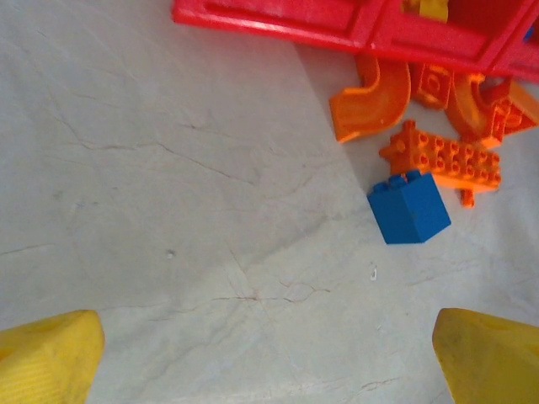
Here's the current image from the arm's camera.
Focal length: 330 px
Work out how far left or right the orange legos is from the claw. In centimetres, please. 12.8 cm to the right
How far do I shift left or right to line up with the stray blue lego in centimetres? 9.0 cm to the right
The stray blue lego — how far ahead of the fingertips along the approach axis in centimetres? 11.4 cm
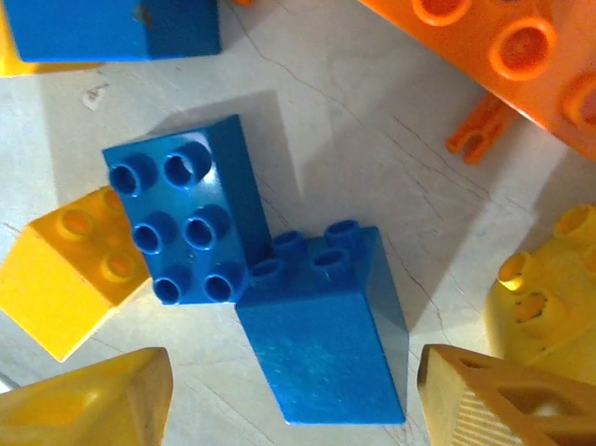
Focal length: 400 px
Work out how far left or right the blue brick seen at (x=323, y=348) is from the claw. In centimetres, please. 0.6 cm to the right
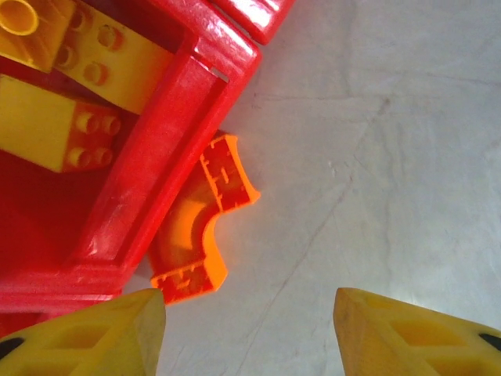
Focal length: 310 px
Work out how far left or right the orange arched lego is from the claw. In centimetres, please. 2.2 cm to the left
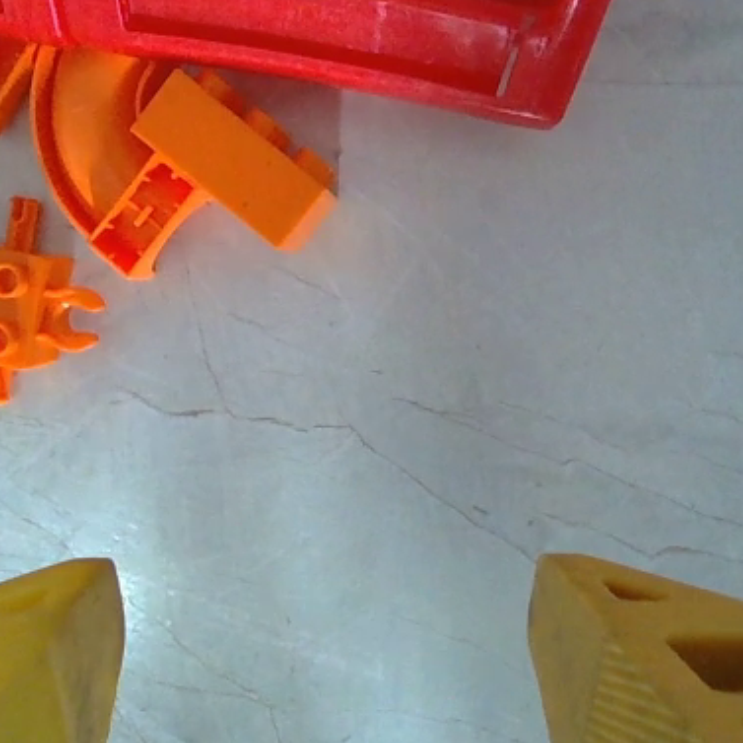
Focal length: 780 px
Work out how far left or right the containers seen at (x=282, y=2) is from the claw. In centimetres, please. 0.9 cm to the left
